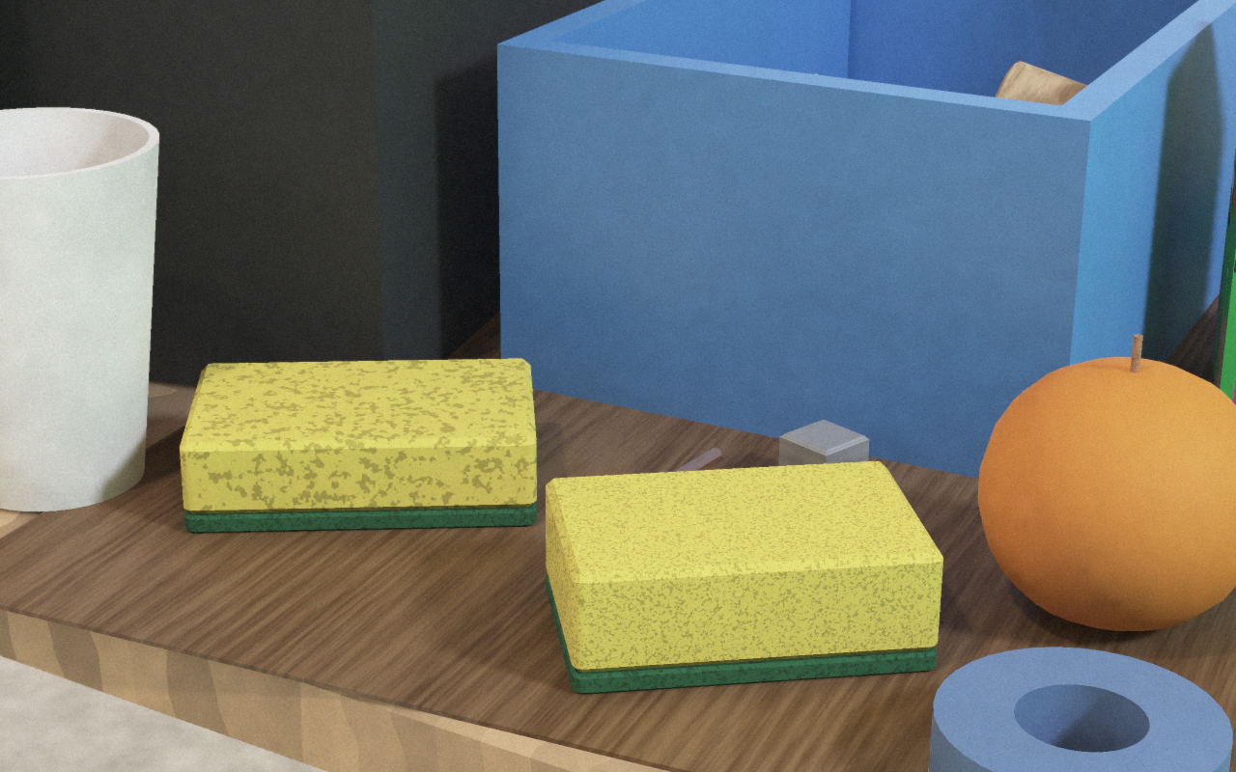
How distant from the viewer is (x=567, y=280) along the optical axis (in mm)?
765

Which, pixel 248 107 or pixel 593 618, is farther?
pixel 248 107

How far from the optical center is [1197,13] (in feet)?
2.618

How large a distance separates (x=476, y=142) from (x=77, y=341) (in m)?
0.196

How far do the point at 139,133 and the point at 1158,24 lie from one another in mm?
446

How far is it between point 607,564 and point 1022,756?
11.8 centimetres

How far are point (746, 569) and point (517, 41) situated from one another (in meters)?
0.243

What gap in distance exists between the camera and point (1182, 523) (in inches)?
23.00

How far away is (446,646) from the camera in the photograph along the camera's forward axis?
0.613 meters

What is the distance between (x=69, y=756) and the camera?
77.74 inches

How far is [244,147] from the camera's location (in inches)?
29.39

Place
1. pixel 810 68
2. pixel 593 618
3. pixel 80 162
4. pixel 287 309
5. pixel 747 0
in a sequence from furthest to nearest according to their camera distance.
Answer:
pixel 810 68 → pixel 747 0 → pixel 287 309 → pixel 80 162 → pixel 593 618

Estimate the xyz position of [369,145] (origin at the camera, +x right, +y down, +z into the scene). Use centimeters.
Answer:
(-8.0, -7.8, 73.2)

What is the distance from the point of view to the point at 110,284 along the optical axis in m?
0.669

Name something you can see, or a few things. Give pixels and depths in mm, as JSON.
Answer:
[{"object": "sponge", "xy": [739, 577], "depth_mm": 582}]

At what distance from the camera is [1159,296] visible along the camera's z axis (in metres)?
0.788

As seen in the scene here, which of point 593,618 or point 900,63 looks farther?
point 900,63

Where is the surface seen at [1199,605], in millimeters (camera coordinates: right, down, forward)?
(154, 58, 602)
